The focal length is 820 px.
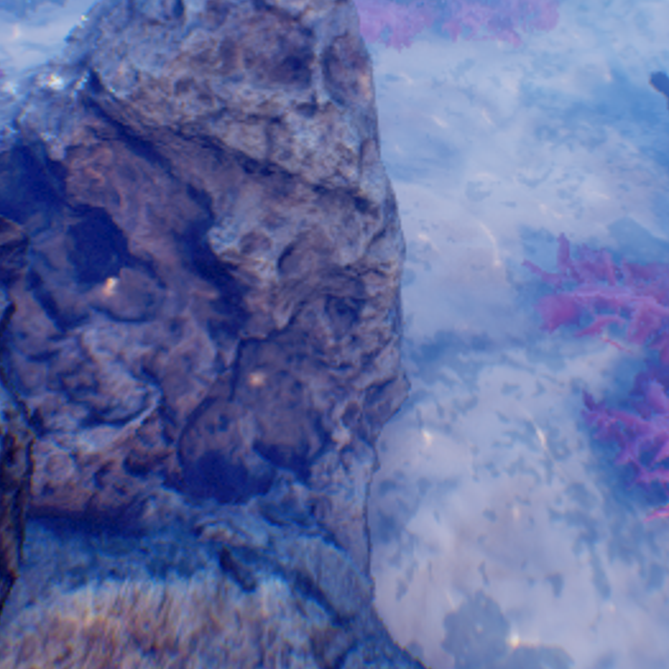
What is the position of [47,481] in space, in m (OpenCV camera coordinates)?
(-1.46, 0.70, 4.77)

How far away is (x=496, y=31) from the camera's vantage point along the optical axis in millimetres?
12312

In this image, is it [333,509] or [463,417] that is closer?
[333,509]

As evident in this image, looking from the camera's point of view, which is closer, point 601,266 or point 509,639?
point 509,639

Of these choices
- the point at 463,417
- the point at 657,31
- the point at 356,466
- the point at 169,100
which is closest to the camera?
the point at 169,100

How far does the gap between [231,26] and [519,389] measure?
182 inches

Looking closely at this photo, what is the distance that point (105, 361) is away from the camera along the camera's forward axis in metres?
5.32

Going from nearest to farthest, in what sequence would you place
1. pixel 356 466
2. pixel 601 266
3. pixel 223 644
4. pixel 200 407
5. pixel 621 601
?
pixel 223 644
pixel 200 407
pixel 356 466
pixel 621 601
pixel 601 266

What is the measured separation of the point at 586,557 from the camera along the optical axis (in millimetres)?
7143

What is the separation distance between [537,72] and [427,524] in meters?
7.88

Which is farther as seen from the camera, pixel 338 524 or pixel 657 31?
pixel 657 31

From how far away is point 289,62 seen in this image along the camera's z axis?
204 inches

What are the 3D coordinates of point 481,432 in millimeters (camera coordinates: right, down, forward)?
(1355, 826, 7575)

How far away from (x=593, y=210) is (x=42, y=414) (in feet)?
23.8

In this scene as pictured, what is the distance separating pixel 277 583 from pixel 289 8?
3361mm

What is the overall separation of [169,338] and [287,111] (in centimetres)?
173

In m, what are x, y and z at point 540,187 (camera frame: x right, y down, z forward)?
(2.68, -1.91, 10.20)

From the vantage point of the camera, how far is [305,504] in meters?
5.77

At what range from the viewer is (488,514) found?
7124mm

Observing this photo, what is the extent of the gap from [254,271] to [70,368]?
1207 millimetres

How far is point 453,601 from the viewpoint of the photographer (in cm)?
667

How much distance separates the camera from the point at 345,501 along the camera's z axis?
246 inches

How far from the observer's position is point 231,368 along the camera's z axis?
608 centimetres
